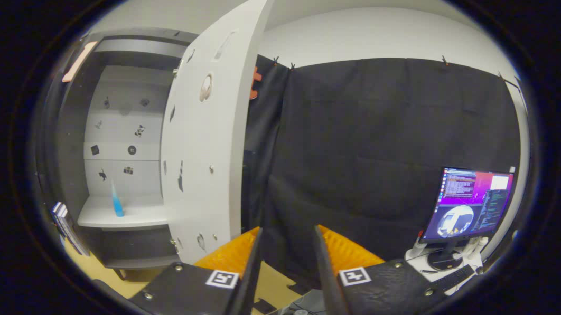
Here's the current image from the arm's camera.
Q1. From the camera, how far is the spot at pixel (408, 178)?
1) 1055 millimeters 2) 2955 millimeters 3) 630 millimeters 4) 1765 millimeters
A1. 3)

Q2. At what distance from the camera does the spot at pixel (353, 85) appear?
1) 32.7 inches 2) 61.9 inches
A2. 1)

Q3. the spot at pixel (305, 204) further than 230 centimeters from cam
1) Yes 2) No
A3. 2)

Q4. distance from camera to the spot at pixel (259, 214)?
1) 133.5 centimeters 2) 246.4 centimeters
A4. 1)

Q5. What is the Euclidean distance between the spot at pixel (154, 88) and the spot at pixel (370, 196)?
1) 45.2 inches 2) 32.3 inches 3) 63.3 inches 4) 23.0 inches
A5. 1)

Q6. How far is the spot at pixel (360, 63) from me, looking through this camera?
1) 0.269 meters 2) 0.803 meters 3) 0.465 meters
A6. 2)

